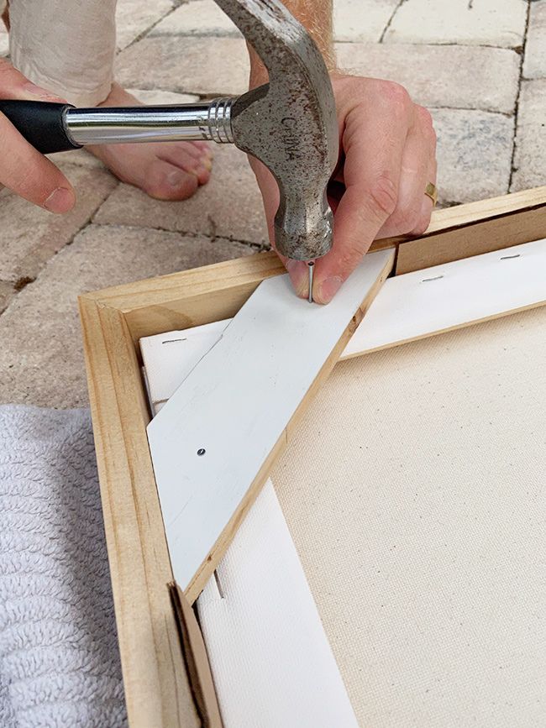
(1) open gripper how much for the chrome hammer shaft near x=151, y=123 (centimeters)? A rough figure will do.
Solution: The width of the chrome hammer shaft near x=151, y=123 is 2 cm.
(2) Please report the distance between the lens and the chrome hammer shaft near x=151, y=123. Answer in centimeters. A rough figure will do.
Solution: The z-distance from the camera to the chrome hammer shaft near x=151, y=123 is 61 cm.
